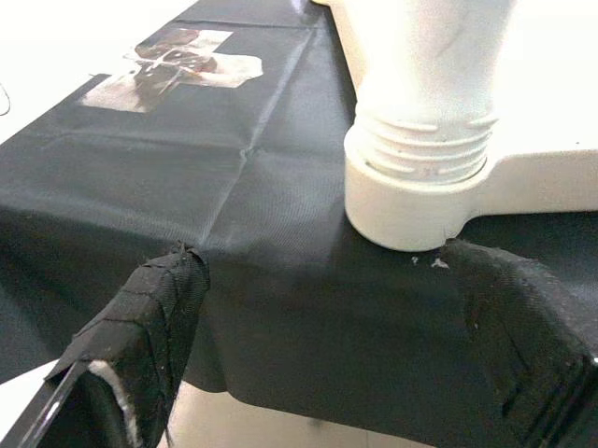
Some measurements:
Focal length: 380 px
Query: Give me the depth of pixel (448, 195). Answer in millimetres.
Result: 151 millimetres
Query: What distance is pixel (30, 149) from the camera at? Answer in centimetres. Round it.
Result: 24 centimetres
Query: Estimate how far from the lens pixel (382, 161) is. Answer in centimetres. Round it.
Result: 15 centimetres
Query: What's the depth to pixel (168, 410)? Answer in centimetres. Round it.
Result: 8 centimetres
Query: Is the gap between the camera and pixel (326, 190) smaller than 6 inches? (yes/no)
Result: no
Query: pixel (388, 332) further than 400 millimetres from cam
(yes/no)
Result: no
